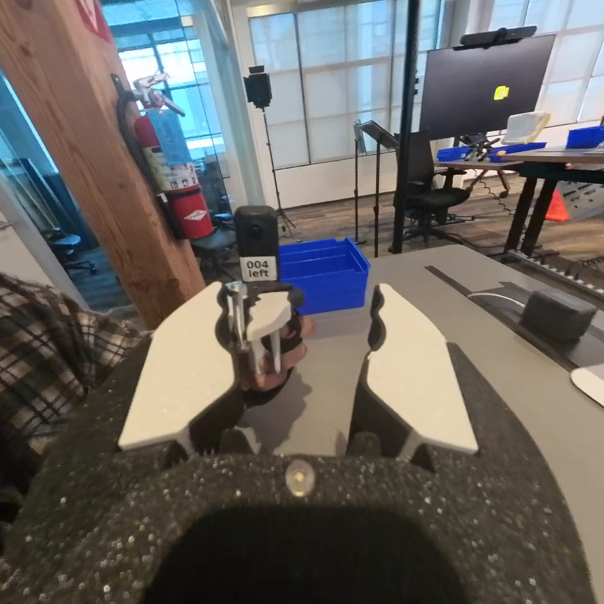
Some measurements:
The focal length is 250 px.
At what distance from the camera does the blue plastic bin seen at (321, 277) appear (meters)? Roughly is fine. About 0.51 meters.
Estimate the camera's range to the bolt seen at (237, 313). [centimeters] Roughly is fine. I'd estimate 15 centimeters.
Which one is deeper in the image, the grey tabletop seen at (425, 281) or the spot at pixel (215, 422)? Looks like the grey tabletop seen at (425, 281).
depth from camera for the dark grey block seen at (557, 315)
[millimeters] Roughly 409 millimeters from the viewpoint.
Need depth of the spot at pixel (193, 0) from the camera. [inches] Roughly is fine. Somewhere near 118 inches.
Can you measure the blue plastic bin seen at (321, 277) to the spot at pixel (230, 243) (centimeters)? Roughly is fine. Somewhere around 207 centimeters.
